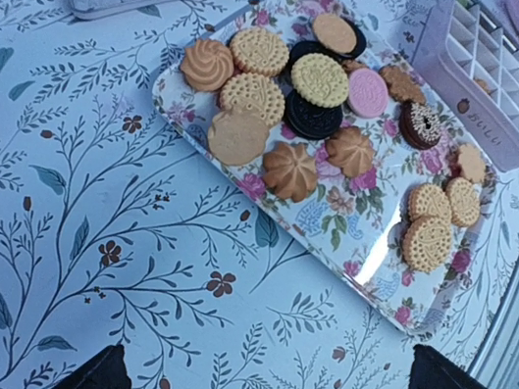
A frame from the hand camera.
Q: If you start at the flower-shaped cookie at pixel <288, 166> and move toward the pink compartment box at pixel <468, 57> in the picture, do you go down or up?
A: up
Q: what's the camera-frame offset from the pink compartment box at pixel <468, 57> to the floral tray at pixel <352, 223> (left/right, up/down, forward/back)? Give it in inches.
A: left 5.6, down 6.6 and back 1.3
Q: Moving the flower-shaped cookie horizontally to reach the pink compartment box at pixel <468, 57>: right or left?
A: right
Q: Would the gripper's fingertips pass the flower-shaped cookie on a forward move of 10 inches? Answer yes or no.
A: yes
